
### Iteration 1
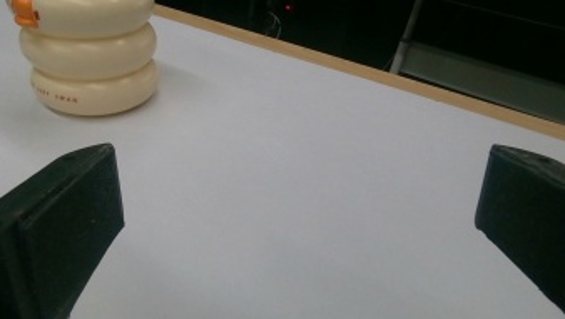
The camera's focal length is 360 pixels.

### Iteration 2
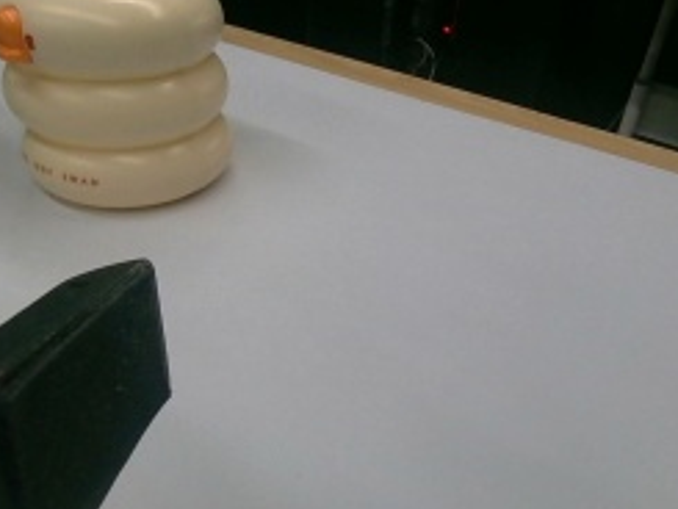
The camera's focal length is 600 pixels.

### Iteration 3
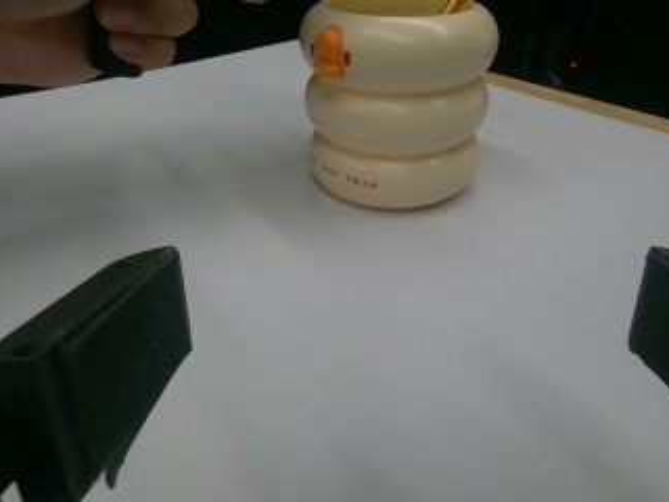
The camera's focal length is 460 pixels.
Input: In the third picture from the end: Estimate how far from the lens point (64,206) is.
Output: Estimated at 6.4 centimeters.
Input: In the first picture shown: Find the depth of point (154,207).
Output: 22.0 centimeters.
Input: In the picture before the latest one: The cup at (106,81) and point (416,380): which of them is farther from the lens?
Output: Probably the cup at (106,81).
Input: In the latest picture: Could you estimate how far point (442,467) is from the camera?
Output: Somewhere near 13.8 centimeters.
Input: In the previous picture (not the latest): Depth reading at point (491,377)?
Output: Roughly 22.1 centimeters.
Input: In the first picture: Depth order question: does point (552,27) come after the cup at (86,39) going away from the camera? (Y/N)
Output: Y.
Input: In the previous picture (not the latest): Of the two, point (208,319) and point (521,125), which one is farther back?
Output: Point (521,125) sits farther back.
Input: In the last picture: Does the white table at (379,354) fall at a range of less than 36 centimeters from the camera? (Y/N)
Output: Y.
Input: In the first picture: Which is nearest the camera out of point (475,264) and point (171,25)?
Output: point (475,264)
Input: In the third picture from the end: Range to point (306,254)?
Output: Maybe 20.9 centimeters.
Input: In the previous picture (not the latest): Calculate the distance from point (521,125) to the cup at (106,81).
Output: It comes to 31.1 centimeters.
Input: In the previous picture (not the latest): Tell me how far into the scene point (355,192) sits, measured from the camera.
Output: Roughly 33.3 centimeters.
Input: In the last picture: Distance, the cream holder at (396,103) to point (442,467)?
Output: About 15.6 centimeters.
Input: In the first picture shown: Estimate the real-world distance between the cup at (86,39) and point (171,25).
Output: roughly 25.6 centimeters
